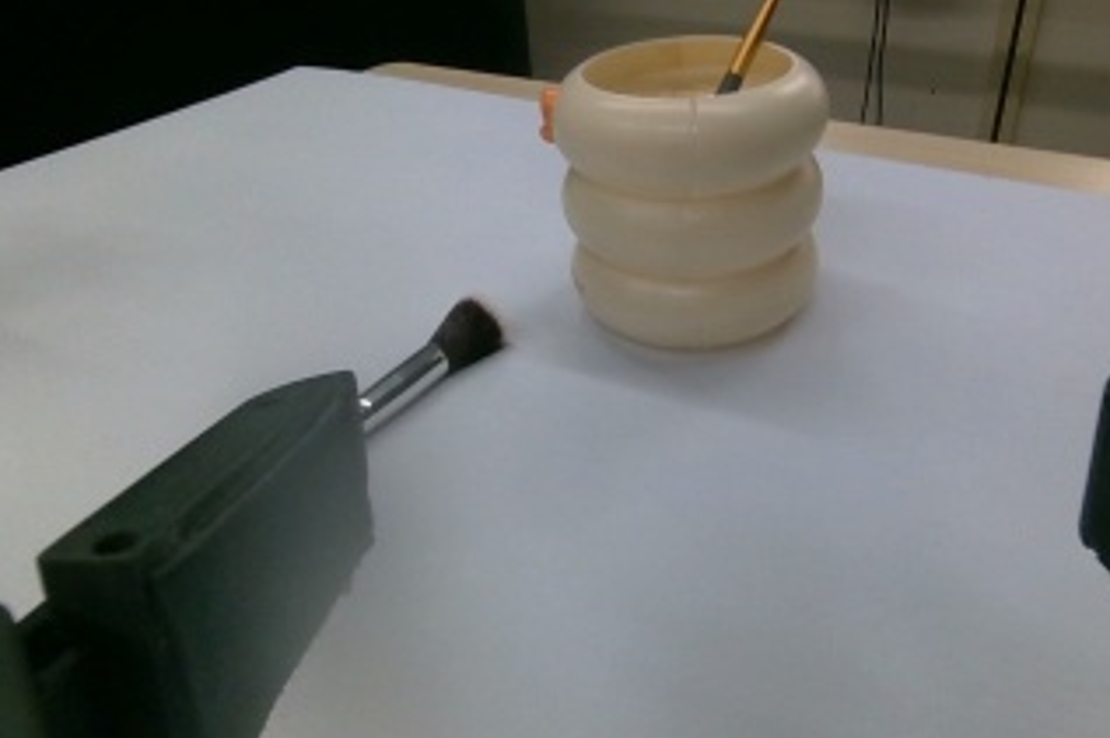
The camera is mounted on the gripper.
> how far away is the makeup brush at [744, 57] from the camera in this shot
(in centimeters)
29.2 centimeters, roughly.
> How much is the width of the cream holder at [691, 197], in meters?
Approximately 0.097 meters.
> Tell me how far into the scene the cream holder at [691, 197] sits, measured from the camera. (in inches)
Approximately 10.2 inches.
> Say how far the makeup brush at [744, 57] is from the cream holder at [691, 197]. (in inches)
Roughly 2.8 inches in a straight line.
